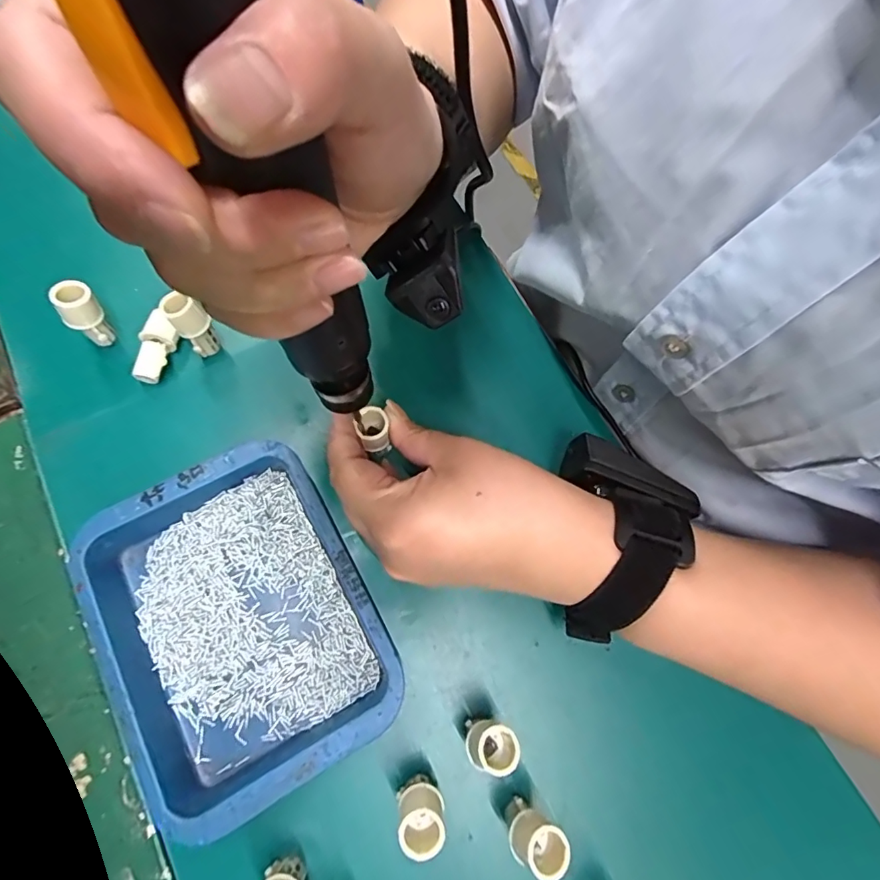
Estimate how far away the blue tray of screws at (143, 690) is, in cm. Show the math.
Edges: (153, 485), (301, 786)
Physical size ≈ 16.7 cm
Apparent size = √((301 − 153)² + (786 − 485)²) = 335 px
Focal length ≈ 480 px
Depth = focal length × physical size / apparent size = 480 × 16.7 / 335 = 23.9 cm
